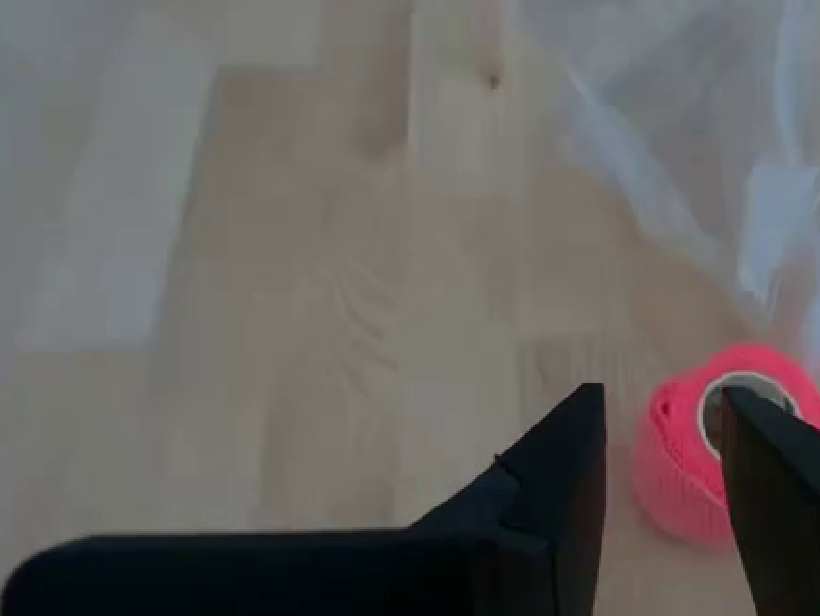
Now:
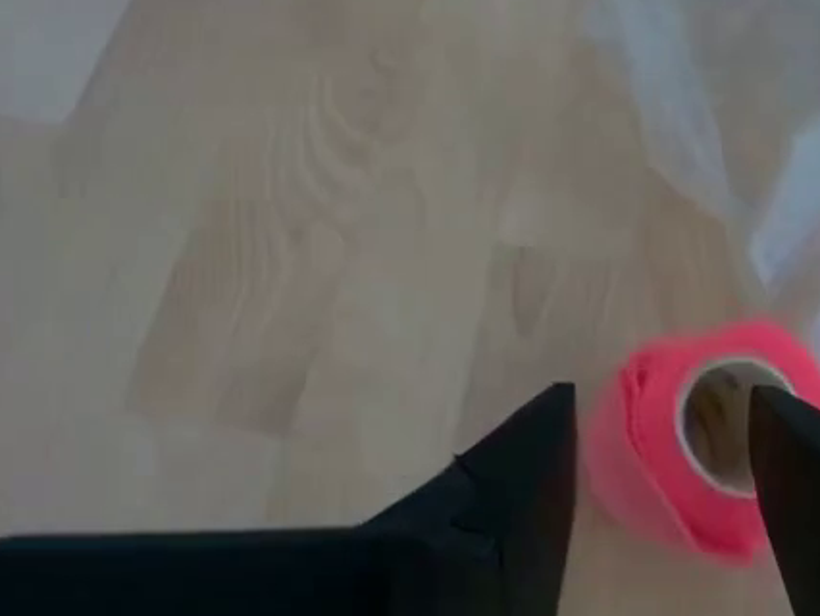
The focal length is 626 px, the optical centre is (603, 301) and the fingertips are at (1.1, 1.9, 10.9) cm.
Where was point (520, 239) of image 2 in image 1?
[534, 333]
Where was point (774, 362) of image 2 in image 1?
[766, 372]
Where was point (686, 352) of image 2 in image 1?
[695, 378]
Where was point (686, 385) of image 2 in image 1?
[700, 405]
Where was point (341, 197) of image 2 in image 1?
[381, 338]
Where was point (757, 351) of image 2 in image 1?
[751, 365]
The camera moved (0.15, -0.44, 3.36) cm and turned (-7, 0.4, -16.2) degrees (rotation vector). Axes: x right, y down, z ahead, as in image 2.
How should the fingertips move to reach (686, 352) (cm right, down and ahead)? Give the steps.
Same point in image 1: (695, 378)
Lens distortion: small
Corrected for the turn = (695, 378) rotated by (7, -0.4, 16.2) degrees = (676, 324)
Disparity in y = 324 − 352 = -28 px
Pixels from centre = 324 − 301 = 23 px
Depth = (focal length × move down − pixels from centre × move ahead) / disparity = (626 × (-0.44) − 23 × 3.36) / (-28) = (-275.44 − 77.28) / (-28) = -352.72 / (-28) = 12.6 cm
Right of the camera = (x − centre x) × depth / focal length = (686 − 603) × 12.6 / 626 = 1.7 cm
Down from the camera = (y − centre y) × depth / focal length = (352 − 301) × 12.6 / 626 = 1.0 cm
Offset = (right, down, depth) − fingertips = (1.7, 1.0, 12.6) − (1.1, 1.9, 10.9) = (0.6, -0.9, 1.7) cm
Between the fingers? no
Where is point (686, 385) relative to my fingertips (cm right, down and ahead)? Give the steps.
Same point in image 1: (700, 405)
Lens distortion: small
Corrected for the turn = (700, 405) rotated by (7, -0.4, 16.2) degrees = (672, 350)
Disparity in y = 350 − 385 = -35 px
Pixels from centre = 350 − 301 = 49 px
Depth = (focal length × move down − pixels from centre × move ahead) / disparity = (626 × (-0.44) − 49 × 3.36) / (-35) = (-275.44 − 164.64) / (-35) = -440.08 / (-35) = 12.6 cm
Right of the camera = (x − centre x) × depth / focal length = (686 − 603) × 12.6 / 626 = 1.7 cm
Down from the camera = (y − centre y) × depth / focal length = (385 − 301) × 12.6 / 626 = 1.7 cm
Offset = (right, down, depth) − fingertips = (1.7, 1.7, 12.6) − (1.1, 1.9, 10.9) = (0.6, -0.2, 1.7) cm
Between the fingers? no
